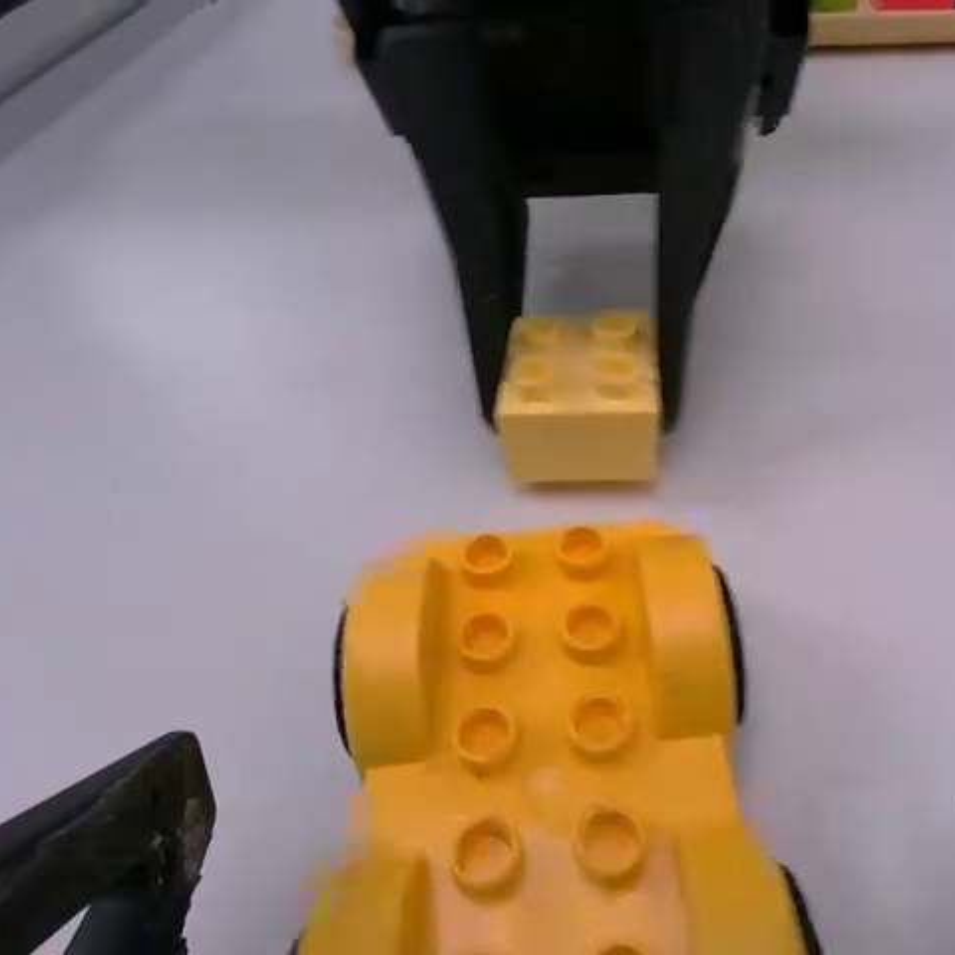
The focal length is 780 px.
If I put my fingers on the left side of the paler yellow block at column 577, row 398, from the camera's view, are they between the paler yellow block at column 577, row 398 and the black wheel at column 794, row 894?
no
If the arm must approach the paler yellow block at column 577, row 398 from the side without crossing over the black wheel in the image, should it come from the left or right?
left
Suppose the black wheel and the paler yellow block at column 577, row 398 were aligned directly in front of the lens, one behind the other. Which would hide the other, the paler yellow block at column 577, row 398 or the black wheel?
the black wheel
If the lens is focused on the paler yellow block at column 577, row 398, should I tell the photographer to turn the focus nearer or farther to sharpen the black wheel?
nearer
